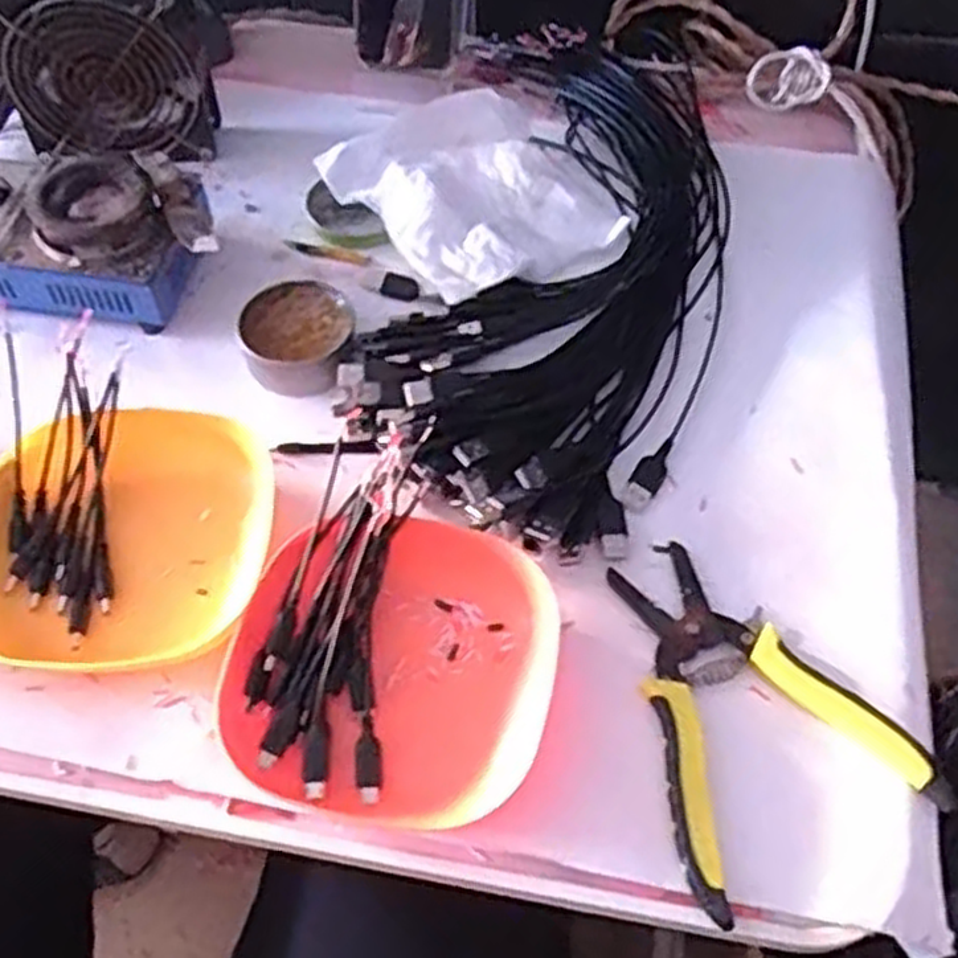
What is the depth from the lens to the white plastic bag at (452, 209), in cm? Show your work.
Edges: (314, 160), (625, 243)
Real size parallel to the image plane ≈ 20.2 cm
Size in the image = sqrt((625 - 314)^2 + (243 - 160)^2) = 322 px
Focal length ≈ 960 px
Distance = focal length * real size / size in the image = 960 * 20.2 / 322 = 60.2 cm
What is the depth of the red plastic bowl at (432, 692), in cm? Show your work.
Edges: (221, 675), (556, 673)
Real size parallel to the image plane ≈ 15.1 cm
Size in the image = sqrt((556 - 221)^2 + (675 - 673)^2) = 335 px
Distance = focal length * real size / size in the image = 960 * 15.1 / 335 = 43.3 cm
